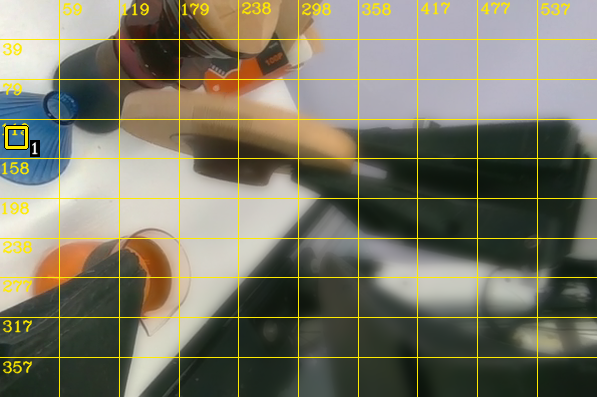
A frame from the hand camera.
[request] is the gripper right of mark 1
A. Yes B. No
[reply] A. Yes
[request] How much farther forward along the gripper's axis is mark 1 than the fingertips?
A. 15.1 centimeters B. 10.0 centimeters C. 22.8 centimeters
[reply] C. 22.8 centimeters
